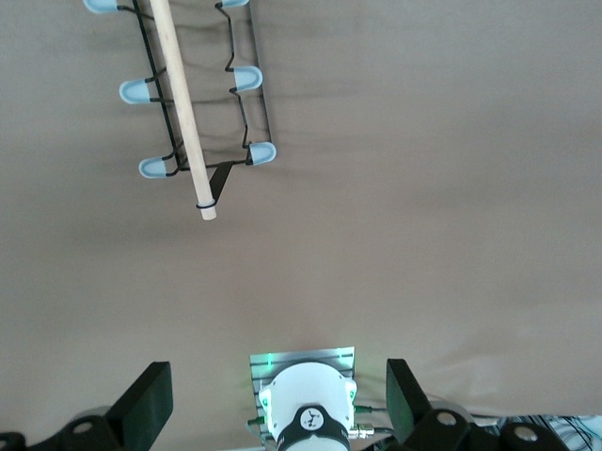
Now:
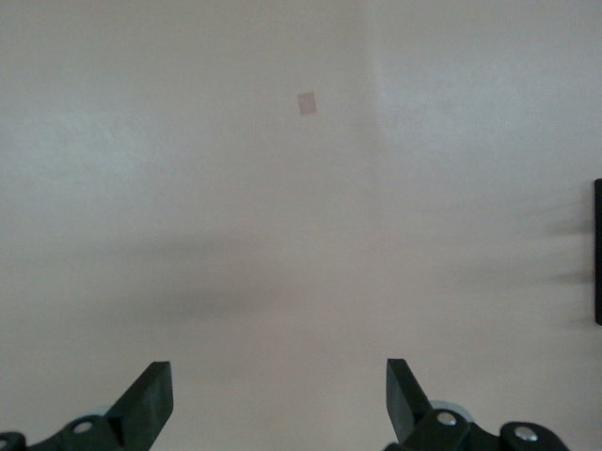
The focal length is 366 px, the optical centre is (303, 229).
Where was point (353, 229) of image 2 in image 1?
[331, 86]
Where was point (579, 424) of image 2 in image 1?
[526, 283]
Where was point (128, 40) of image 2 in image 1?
out of view
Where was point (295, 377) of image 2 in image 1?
[267, 249]
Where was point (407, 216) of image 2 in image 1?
[392, 72]
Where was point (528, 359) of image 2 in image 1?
[494, 227]
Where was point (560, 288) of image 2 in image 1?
[536, 157]
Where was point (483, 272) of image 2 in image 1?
[464, 138]
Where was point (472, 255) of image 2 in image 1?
[456, 119]
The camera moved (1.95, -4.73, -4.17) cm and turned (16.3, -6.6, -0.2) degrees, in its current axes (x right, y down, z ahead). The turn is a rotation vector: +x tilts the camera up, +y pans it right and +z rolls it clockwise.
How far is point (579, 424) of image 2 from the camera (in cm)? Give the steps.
In image 1: (526, 283)
Lens distortion: small
Corrected for the turn = (526, 283) rotated by (-16.3, 6.6, 0.2) degrees = (614, 409)
Disparity in x = 614 - 579 = 35 px
Pixels from centre = 614 - 303 = 311 px
Depth = (focal length · move right - pixels from centre · move ahead) / disparity = (366 · 1.95 - 311 · (-4.17)) / 35 = (713.7 - (-1296.87)) / 35 = 2010.57 / 35 = 57.4 cm
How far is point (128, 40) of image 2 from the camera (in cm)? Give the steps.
In image 1: out of view, so can't triangulate
Depth by eye ≈ 51.1 cm
